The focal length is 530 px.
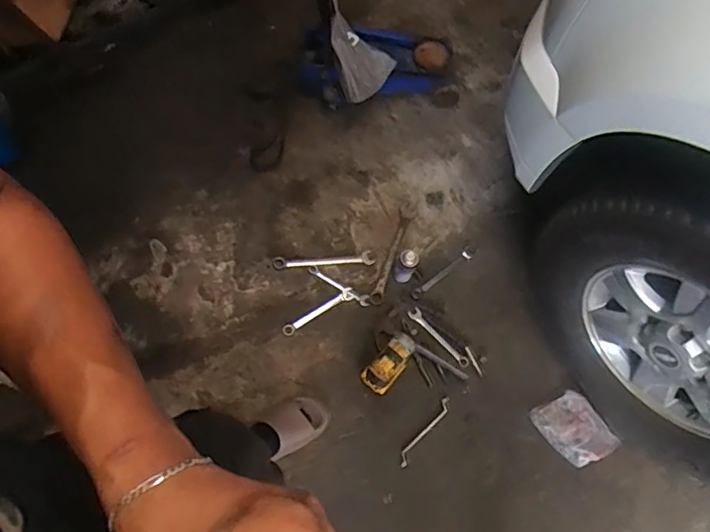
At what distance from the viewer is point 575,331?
54.04 inches

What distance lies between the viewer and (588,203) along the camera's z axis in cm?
111.2

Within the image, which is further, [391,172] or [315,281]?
[391,172]

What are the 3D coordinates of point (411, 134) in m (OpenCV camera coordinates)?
(0.188, -0.443, 1.795)

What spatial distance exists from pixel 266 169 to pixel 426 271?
1.947 ft

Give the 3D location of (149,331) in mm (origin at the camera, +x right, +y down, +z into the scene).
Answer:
(-564, 180, 1435)

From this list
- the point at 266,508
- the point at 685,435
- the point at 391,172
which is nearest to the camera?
the point at 266,508

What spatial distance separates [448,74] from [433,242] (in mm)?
628

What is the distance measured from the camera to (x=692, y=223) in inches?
37.11

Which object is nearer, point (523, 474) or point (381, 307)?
point (523, 474)

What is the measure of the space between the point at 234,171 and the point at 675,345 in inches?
50.21

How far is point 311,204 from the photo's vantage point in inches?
64.24

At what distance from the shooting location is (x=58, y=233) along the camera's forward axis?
318mm

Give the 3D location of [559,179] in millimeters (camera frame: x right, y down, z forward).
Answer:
(477, -204, 1274)

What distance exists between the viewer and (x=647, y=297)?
1.16m

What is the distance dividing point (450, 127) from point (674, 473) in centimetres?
117.0

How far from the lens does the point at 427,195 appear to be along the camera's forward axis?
5.536 feet

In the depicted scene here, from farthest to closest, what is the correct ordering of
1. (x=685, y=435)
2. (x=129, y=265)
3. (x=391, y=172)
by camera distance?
(x=391, y=172) → (x=129, y=265) → (x=685, y=435)

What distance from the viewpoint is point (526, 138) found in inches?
45.13

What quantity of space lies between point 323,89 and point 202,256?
2.195 ft

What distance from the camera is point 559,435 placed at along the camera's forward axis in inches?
55.40

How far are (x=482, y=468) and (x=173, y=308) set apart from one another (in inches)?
36.22

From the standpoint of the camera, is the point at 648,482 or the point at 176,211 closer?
the point at 648,482
